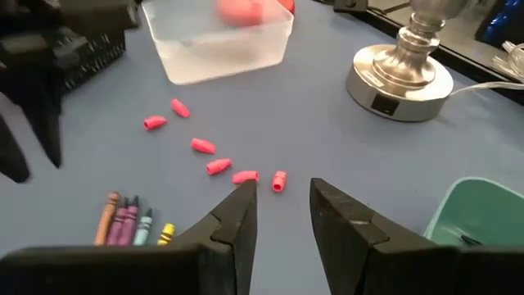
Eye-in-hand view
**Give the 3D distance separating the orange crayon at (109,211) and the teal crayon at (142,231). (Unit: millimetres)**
38 mm.

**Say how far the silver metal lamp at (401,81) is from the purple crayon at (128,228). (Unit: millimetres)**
332 mm.

